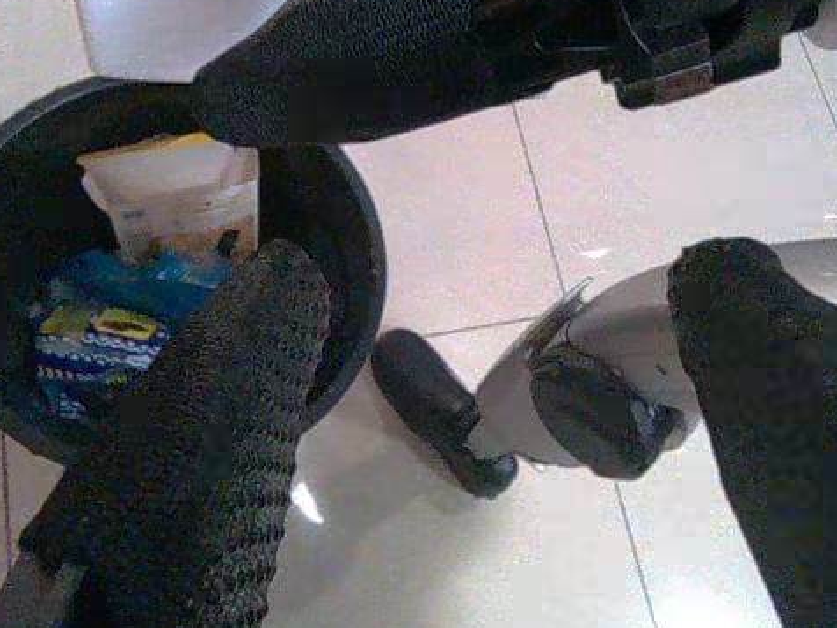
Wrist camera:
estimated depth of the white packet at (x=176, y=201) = 50.5 cm
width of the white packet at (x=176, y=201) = 10.8 cm
